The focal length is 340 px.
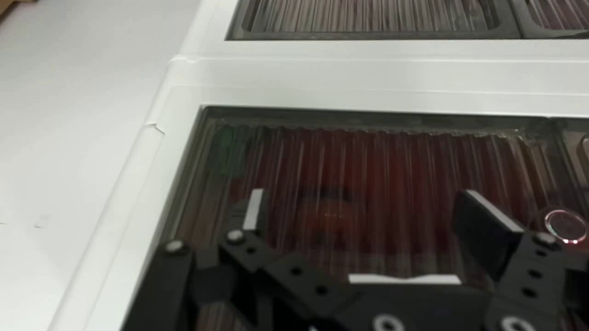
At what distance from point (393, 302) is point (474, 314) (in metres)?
0.020

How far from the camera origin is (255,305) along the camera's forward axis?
107mm

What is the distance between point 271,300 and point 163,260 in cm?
3.5

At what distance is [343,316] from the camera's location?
0.074m

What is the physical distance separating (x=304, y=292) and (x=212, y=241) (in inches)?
5.76

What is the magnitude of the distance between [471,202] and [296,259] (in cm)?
9.1

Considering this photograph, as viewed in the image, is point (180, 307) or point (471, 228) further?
point (471, 228)

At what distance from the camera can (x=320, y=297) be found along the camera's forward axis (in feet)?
0.270

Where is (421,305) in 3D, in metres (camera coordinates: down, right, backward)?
(0.036, 0.033, -0.088)

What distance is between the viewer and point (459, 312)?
0.280ft

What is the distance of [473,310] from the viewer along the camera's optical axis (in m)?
0.086

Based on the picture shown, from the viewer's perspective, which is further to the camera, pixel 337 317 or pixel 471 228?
pixel 471 228

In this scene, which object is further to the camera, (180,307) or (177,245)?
(177,245)

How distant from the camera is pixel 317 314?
3.06 inches

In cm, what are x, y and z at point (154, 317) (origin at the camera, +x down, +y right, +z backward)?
(3.6, -3.4, -8.1)

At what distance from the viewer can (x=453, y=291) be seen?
0.093 meters

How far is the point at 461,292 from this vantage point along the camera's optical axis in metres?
0.093

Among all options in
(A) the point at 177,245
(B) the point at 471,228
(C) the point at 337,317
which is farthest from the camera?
(B) the point at 471,228

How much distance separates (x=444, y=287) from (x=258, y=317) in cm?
5.5

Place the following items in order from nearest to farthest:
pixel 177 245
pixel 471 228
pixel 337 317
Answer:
1. pixel 337 317
2. pixel 177 245
3. pixel 471 228

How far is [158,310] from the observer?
8.3cm

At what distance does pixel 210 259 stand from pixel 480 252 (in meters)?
0.107

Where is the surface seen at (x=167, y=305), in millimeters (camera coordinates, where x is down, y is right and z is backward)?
(35, -32, -85)
